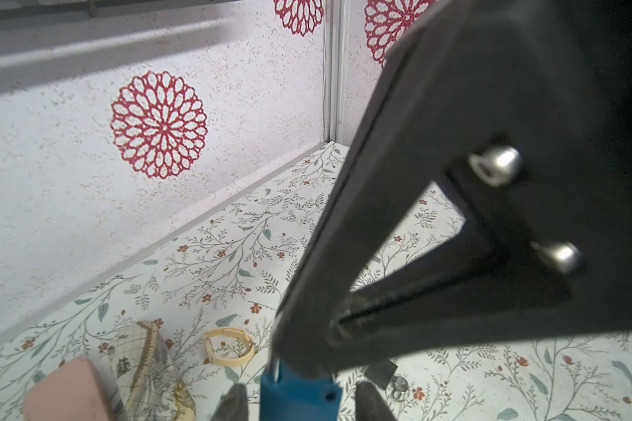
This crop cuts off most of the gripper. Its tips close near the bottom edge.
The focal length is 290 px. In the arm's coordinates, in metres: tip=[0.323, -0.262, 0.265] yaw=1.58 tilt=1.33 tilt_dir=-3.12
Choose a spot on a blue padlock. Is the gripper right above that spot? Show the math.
Blue padlock: pixel (297, 414)
Going straight down, the gripper lands at: (303, 401)
Error right in the picture ≈ -0.001 m
Error up in the picture ≈ -0.006 m
Picture right, in the arm's axes = (cos(yaw), sin(yaw)) = (cos(1.58), sin(1.58)) = (-0.009, 1.000)
Picture up, in the arm's axes = (-sin(yaw), cos(yaw)) = (-1.000, -0.009)
Move = error right · picture right + error up · picture up = -0.001 · (-0.009, 1.000) + (-0.006) · (-1.000, -0.009) = (0.006, -0.001) m
Goal = tip + move = (0.323, -0.262) + (0.006, -0.001) = (0.329, -0.263) m
Length of the move = √(0.006² + (-0.001)²) = 0.006 m
Lined up (within 0.02 m)? 0.006 < 0.02, so yes
